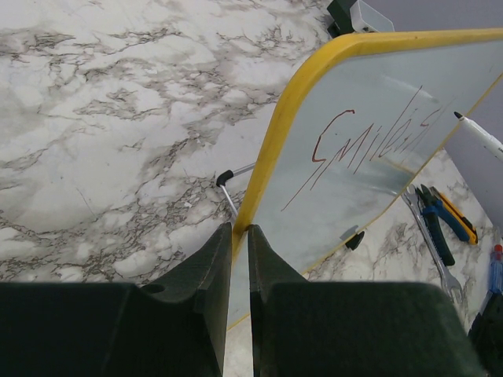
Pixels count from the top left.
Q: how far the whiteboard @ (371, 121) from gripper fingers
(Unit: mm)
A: 96mm
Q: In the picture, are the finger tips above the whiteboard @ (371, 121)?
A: no
